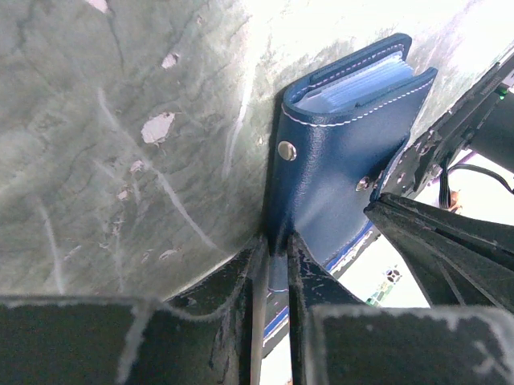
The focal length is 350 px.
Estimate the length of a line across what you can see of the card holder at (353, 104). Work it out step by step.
Real size ≈ 12.0 cm
Edges: (272, 289), (378, 42)
Apparent size = √((378 − 272)² + (289 − 42)²) = 269 px
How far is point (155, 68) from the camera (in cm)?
7.0
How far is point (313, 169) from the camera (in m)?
0.117
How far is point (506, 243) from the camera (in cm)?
12.4
